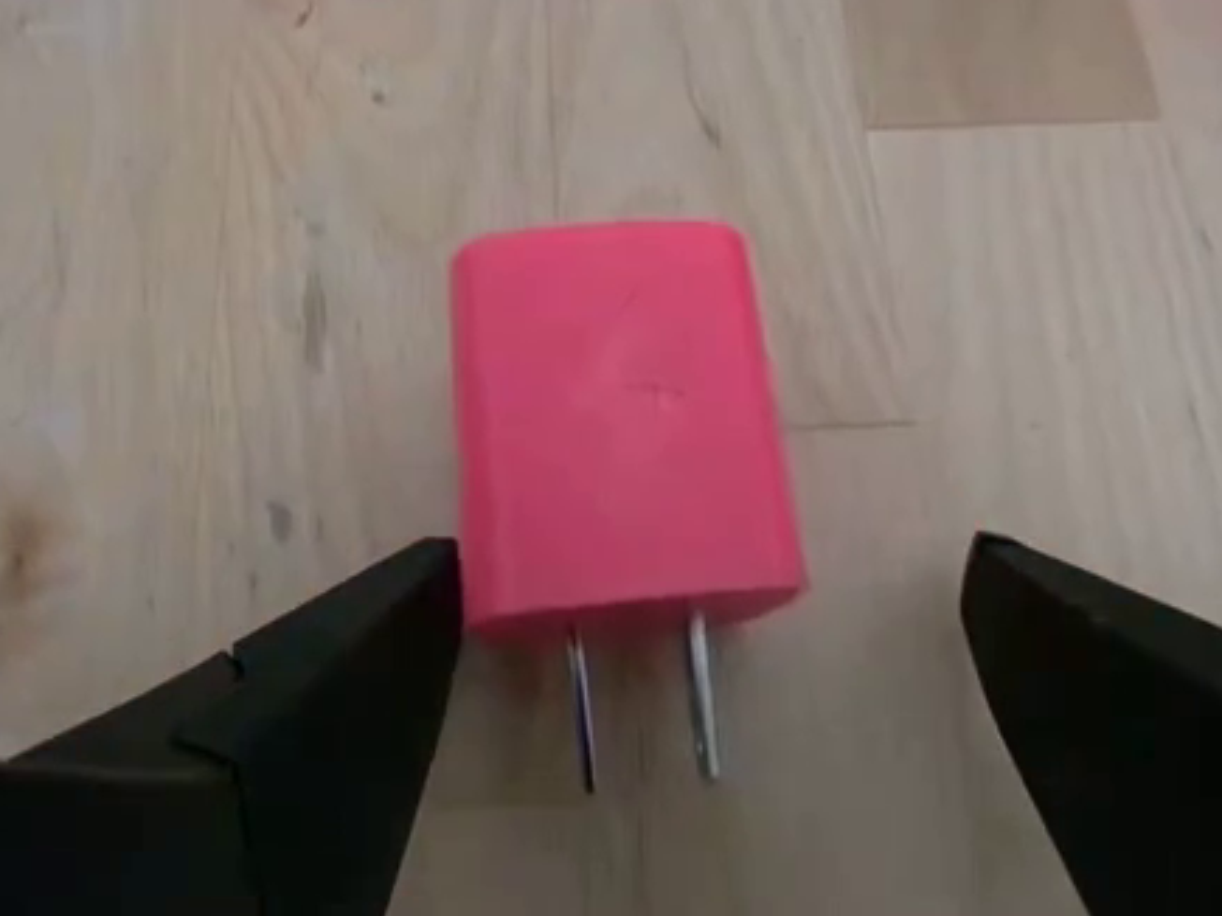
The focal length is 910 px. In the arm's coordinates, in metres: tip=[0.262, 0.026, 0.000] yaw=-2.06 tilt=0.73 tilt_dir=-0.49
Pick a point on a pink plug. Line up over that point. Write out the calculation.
Pink plug: pixel (622, 428)
Where the gripper would land: (706, 571)
Error right in the image ≈ -0.010 m
Error up in the image ≈ 0.008 m
Image right, in the arm's axes = (cos(yaw), sin(yaw)) = (cos(-2.06), sin(-2.06)) = (-0.470, -0.883)
Image up, in the arm's axes = (-sin(yaw), cos(yaw)) = (0.883, -0.470)
Move = error right · image right + error up · image up = -0.010 · (-0.470, -0.883) + 0.008 · (0.883, -0.470) = (0.012, 0.005) m
New position = tip + move = (0.262, 0.026) + (0.012, 0.005) = (0.274, 0.031) m
Length of the move = √(0.012² + 0.005²) = 0.013 m
Lined up already (within 0.02 m)? 0.013 < 0.02, so yes
